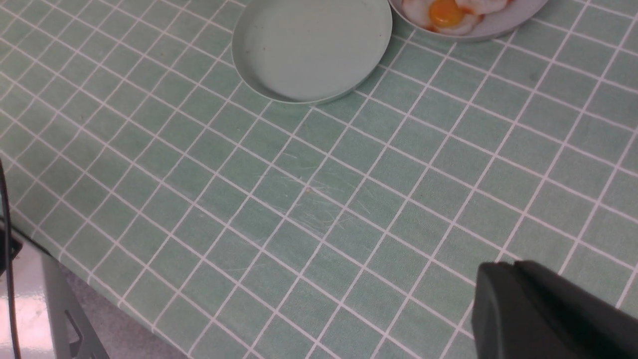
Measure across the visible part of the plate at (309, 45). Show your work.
Physical size ~ 17.9 cm
Edge pixels: (232, 52), (384, 52)
Size in the image = 384 - 232 = 152 px
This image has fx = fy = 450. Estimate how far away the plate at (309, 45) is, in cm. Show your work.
Depth = focal length * physical size / size in the image = 450 * 17.9 / 152 = 53.0 cm
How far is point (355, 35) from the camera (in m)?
0.523
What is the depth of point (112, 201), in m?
0.511
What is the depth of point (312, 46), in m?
0.531
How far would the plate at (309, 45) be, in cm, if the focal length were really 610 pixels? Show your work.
Depth = focal length * physical size / size in the image = 610 * 17.9 / 152 = 71.8 cm
